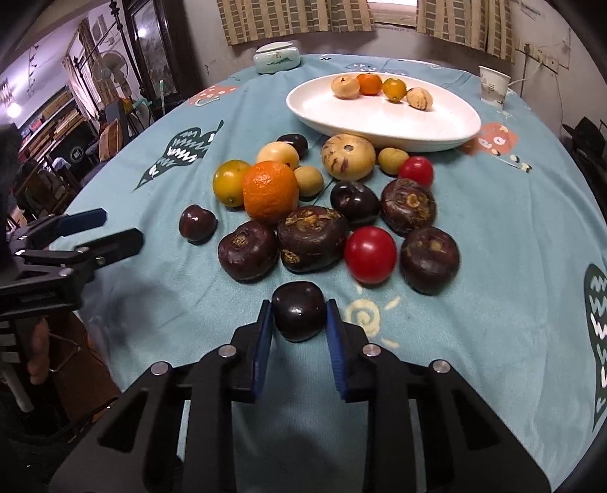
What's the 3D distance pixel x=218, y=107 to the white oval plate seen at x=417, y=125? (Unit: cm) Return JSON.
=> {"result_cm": 36.1}
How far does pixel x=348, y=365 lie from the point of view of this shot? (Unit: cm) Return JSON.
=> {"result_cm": 7.2}
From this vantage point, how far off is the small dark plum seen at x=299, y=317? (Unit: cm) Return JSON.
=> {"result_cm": 11.2}
